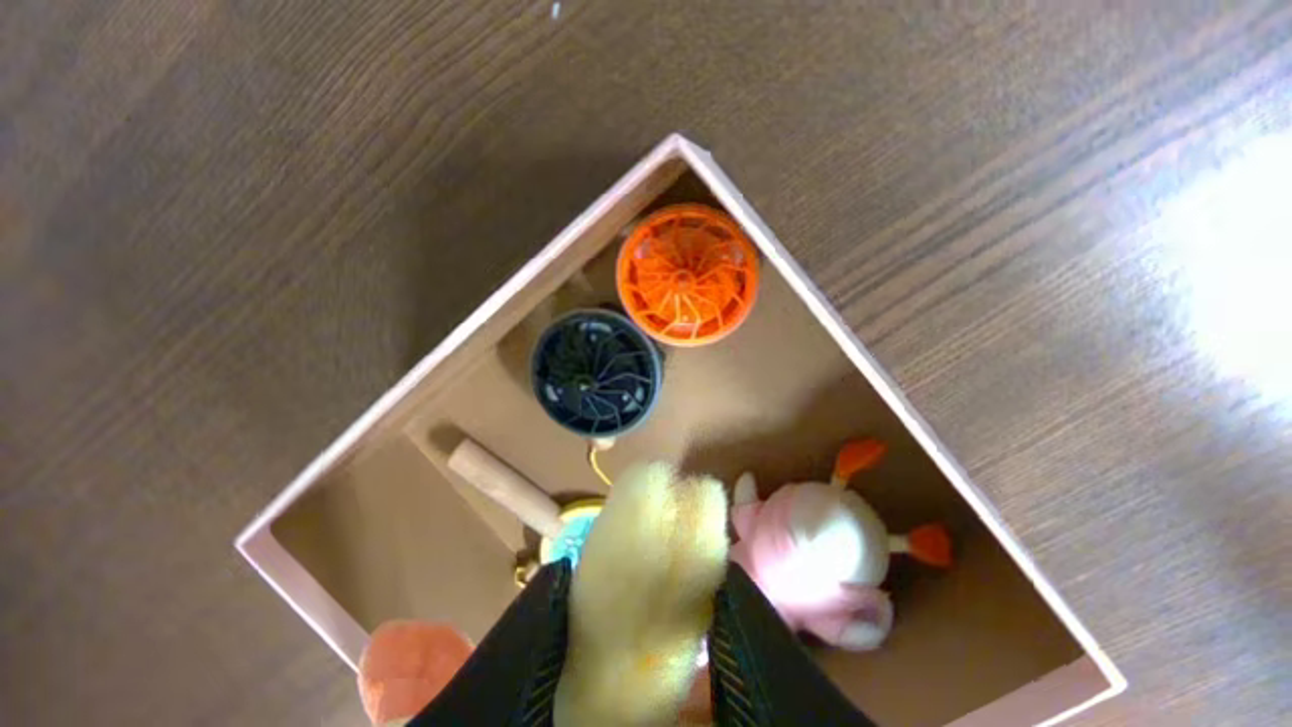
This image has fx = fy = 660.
From this photo, how wide is the orange disc @ (689,259)?
A. 5.1 centimetres
B. 3.0 centimetres
A.
distance camera the pale yellow plush toy @ (653,568)
A. 8.6 centimetres
B. 17.8 centimetres
A.
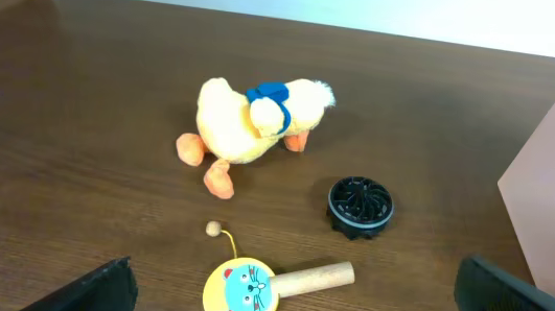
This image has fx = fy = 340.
From this photo, how wide is the black wheel toy?
A. 5.1 centimetres
B. 10.8 centimetres
C. 2.4 centimetres
A.
distance camera the rattle
A. 104.1 centimetres
B. 48.0 centimetres
C. 225.8 centimetres
D. 22.1 centimetres
D.
